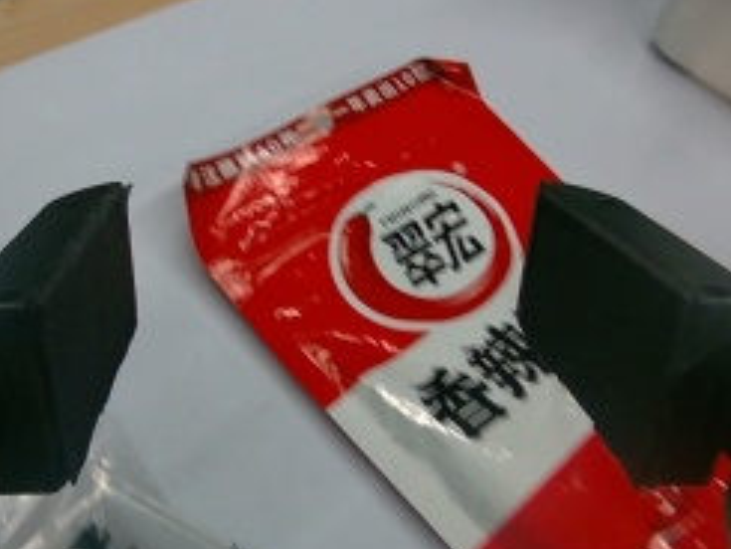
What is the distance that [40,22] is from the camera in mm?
303

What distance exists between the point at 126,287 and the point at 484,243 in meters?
0.185

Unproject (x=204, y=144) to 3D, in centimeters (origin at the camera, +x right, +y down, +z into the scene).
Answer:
(-6.7, -5.4, 26.2)

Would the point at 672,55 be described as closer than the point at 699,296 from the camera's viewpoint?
No

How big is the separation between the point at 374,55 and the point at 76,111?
0.145m

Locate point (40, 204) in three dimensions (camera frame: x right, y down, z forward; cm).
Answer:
(-12.1, -2.6, 22.8)

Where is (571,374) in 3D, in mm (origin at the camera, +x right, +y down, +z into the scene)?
(30, 14, 99)

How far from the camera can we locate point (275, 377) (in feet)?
0.698

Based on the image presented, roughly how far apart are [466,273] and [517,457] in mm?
76

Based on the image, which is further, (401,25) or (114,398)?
(401,25)

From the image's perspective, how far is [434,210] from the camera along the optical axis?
0.864ft

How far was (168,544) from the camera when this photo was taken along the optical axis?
17.3 centimetres

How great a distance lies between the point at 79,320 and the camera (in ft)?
0.265

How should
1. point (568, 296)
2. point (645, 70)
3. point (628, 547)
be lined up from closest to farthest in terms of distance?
1. point (568, 296)
2. point (628, 547)
3. point (645, 70)

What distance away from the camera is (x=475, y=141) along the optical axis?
0.946ft

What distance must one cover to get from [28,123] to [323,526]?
192mm

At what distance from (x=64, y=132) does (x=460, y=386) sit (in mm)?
182

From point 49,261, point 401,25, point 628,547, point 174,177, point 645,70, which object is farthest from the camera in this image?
point 645,70

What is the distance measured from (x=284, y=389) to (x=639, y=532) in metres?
0.109

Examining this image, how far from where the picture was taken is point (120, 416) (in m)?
0.193

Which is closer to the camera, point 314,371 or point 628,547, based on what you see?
point 628,547

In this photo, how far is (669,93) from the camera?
0.352 metres

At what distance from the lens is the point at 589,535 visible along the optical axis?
18.9 centimetres
